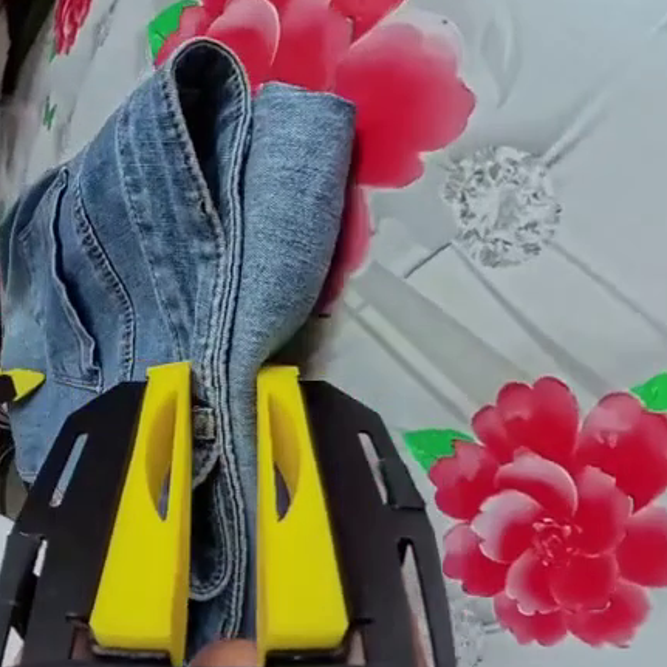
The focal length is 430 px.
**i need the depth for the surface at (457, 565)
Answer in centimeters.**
13.4 cm

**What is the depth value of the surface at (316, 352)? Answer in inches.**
6.8 in

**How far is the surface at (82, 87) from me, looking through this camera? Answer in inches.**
12.8 in

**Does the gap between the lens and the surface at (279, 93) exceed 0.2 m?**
no

